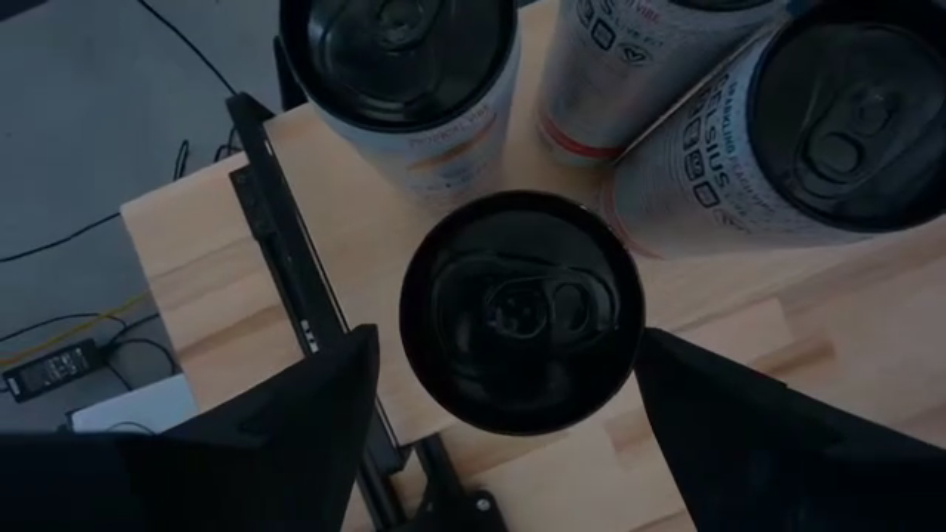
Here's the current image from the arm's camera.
If the can at (405,64) and the canned beverage at (793,161) were packed in a box in reverse order from how the photo shows them, which side would the canned beverage at (793,161) be on, left or right?
A: left B: right

A

To set a cup at the far right of the pair in the image, next to which object should it go, the can at (405,64) or the canned beverage at (793,161)?
A: the canned beverage B: the can

A

